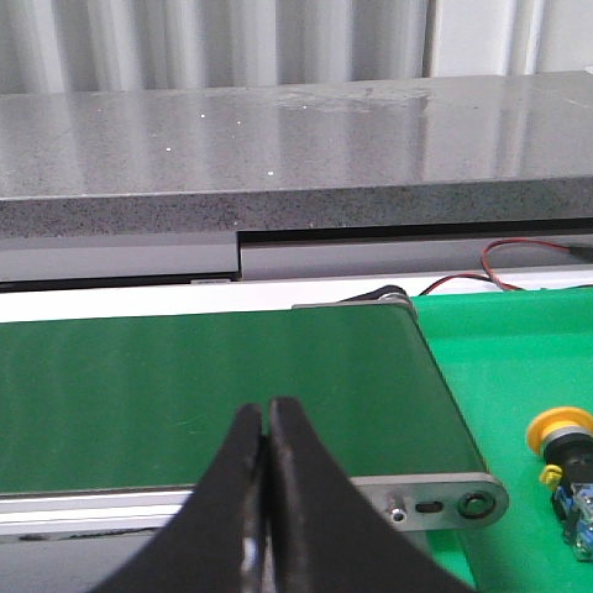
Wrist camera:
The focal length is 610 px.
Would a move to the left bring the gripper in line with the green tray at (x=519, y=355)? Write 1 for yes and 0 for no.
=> 0
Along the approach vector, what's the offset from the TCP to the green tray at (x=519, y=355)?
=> ~30.4 centimetres
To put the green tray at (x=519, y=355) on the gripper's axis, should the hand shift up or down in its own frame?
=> down
